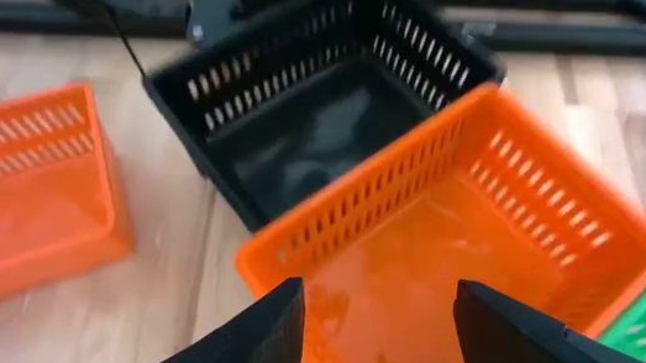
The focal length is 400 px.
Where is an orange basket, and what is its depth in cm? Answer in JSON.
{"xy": [41, 214], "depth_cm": 28.7}
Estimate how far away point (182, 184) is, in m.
0.301
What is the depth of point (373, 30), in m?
0.303
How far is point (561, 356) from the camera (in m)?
0.065
